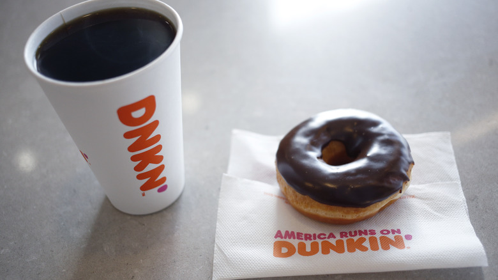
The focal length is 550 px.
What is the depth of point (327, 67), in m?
0.495
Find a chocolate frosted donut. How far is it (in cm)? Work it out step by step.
Position in the image: (343, 165)
Edges: (276, 172), (412, 159)
Apparent span = sqrt((412 - 276)^2 + (172 - 159)^2) = 137 px
True span: about 8.5 cm
Distance = focal length * true span / apparent span = 550 * 8.5 / 137 = 34.1 cm
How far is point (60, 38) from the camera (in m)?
0.326
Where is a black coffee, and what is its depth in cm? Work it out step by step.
Position in the image: (105, 45)
Edges: (37, 61), (173, 27)
Apparent span = sqrt((173 - 37)^2 + (61 - 27)^2) = 140 px
True span: about 8.2 cm
Distance = focal length * true span / apparent span = 550 * 8.2 / 140 = 32.2 cm
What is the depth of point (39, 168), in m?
0.419
